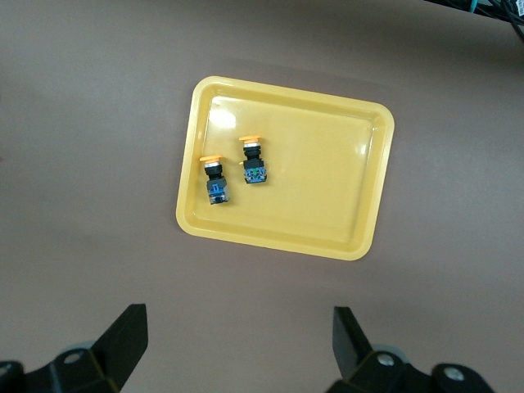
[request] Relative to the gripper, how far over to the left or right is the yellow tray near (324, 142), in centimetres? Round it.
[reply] Right by 12 centimetres
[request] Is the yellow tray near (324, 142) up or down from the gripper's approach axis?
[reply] Up
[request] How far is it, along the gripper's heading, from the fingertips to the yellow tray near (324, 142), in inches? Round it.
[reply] 16 inches
